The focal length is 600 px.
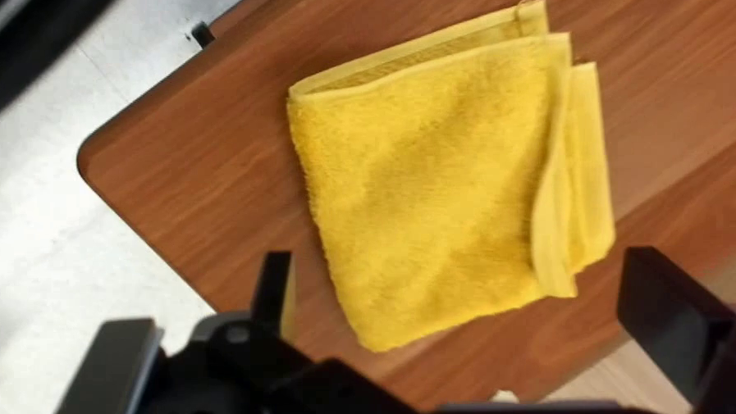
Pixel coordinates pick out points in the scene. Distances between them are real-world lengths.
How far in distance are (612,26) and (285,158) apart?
0.660 ft

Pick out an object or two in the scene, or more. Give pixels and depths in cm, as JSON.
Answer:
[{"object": "table", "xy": [692, 13], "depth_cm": 35.6}, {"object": "towel", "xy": [437, 185], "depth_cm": 34.3}]

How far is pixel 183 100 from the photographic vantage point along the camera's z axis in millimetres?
308

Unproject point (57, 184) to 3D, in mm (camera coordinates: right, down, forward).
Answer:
(-544, -39, 1048)

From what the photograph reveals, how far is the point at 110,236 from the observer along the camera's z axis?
1108 millimetres

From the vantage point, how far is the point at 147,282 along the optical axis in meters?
1.162

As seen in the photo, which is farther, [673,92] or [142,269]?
[142,269]

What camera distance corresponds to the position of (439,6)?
320mm

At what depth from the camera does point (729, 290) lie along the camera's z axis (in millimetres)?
417

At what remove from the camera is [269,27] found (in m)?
0.305

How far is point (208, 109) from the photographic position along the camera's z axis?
0.313m

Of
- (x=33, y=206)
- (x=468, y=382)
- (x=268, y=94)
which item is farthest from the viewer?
(x=33, y=206)

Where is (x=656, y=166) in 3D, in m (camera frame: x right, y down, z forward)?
(0.185, -0.026, 0.389)

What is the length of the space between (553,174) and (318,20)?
0.158 metres

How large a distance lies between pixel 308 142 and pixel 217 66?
6.0cm

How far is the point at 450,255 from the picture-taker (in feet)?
1.191

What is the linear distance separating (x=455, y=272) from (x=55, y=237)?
94.6 centimetres

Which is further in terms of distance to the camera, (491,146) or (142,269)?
(142,269)
